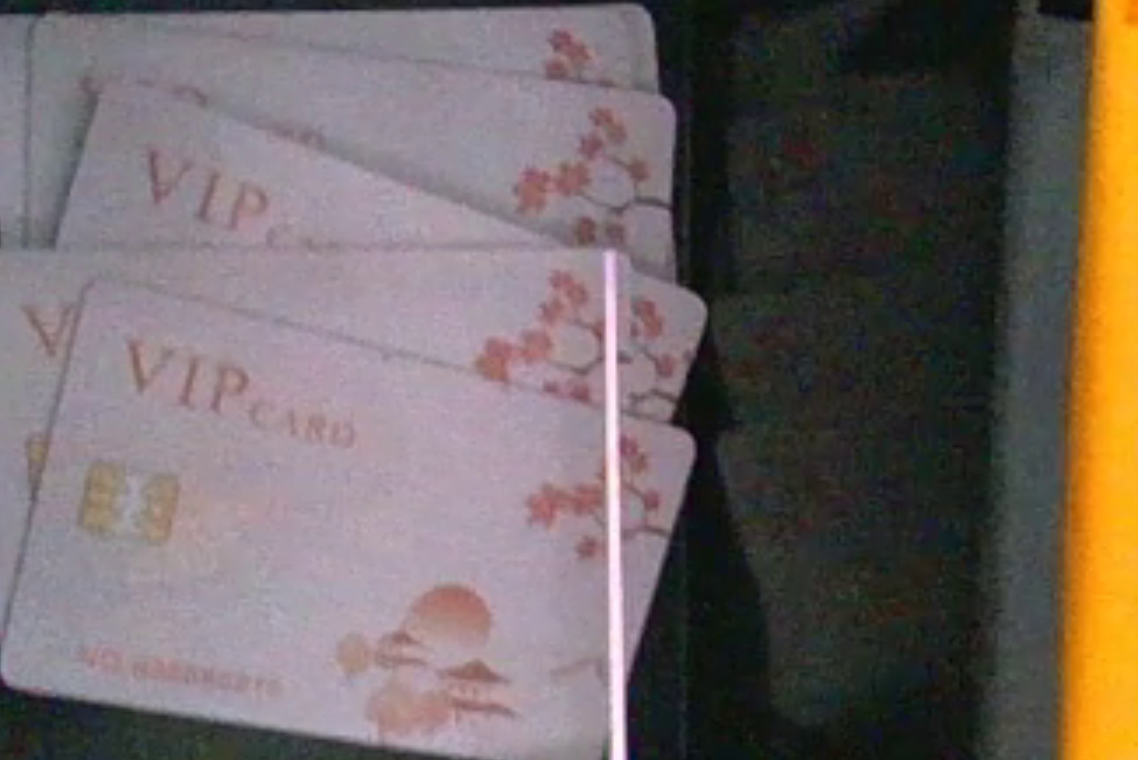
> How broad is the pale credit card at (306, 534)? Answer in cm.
5.3
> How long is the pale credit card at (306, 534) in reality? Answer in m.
0.078
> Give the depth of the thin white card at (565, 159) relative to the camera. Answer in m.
0.192
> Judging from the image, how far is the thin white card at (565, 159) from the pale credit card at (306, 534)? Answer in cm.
6.3
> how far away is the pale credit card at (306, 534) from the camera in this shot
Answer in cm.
18.6
